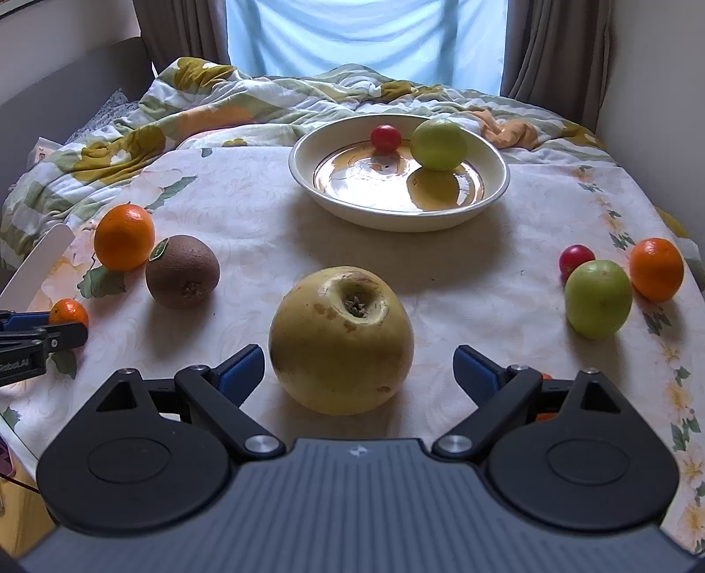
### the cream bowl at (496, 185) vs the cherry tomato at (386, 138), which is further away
cherry tomato

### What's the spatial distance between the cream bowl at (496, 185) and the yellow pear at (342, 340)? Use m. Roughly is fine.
0.21

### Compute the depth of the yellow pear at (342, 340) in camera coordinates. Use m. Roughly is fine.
0.11

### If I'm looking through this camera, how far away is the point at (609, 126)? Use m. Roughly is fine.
0.89

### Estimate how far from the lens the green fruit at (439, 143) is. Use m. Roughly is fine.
0.27

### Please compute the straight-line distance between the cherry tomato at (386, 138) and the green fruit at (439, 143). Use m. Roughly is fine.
0.07

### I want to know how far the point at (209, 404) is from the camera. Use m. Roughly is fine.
0.07

